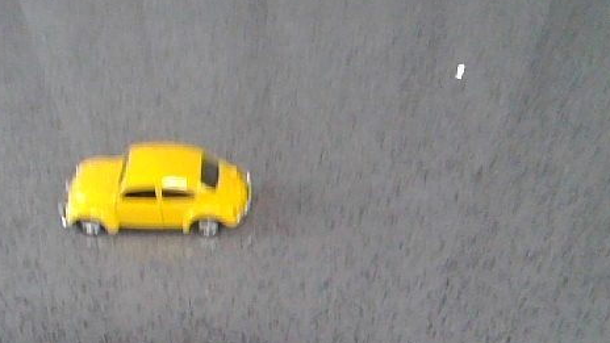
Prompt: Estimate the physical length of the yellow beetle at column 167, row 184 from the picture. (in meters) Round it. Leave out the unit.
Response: 0.11

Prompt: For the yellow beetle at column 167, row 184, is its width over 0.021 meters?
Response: yes

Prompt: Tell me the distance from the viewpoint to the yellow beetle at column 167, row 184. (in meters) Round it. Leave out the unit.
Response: 0.35

